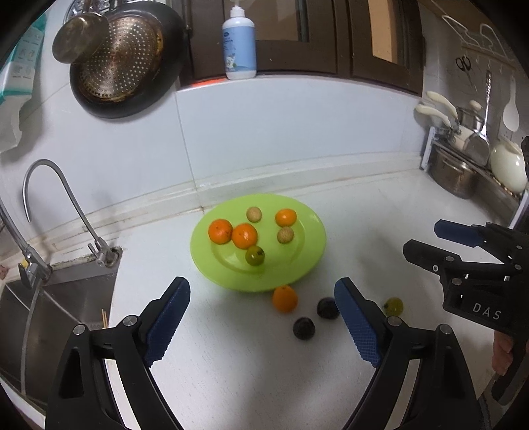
straight-line distance the small tan fruit seen at (285,235) to the green plate seen at (223,263) (millimeters) ... 103
the green plate seen at (223,263) - width (millimeters) ... 212
depth at the dark round fruit seen at (304,329) (millimeters) ... 198
